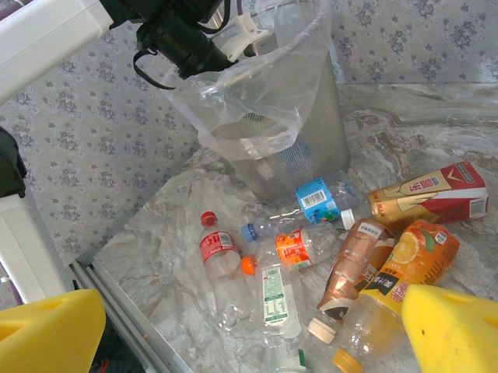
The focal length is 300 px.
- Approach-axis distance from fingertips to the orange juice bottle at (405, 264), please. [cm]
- 20.9 cm forward.
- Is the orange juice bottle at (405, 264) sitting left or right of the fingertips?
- Right.
